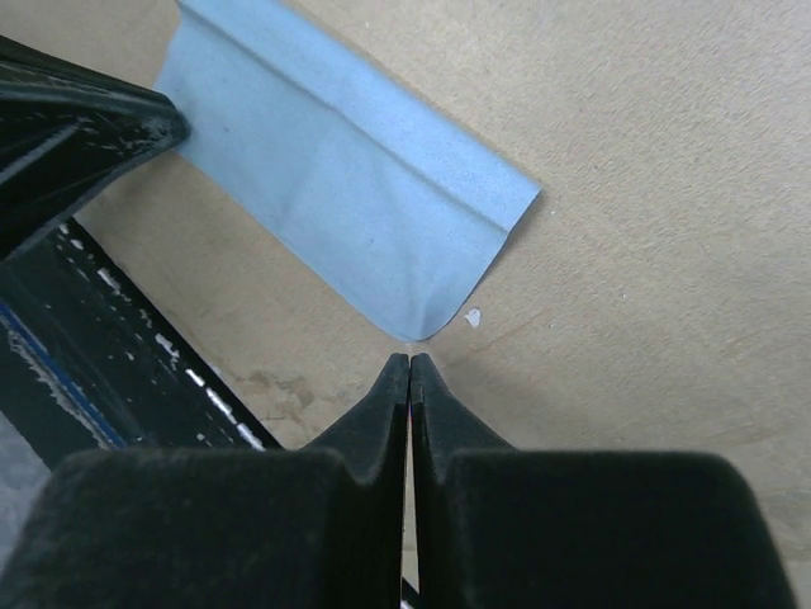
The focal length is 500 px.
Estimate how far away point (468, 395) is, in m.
0.17
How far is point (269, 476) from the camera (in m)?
0.03
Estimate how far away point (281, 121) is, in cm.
16.8
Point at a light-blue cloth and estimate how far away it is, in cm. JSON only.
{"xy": [389, 202], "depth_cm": 16.1}
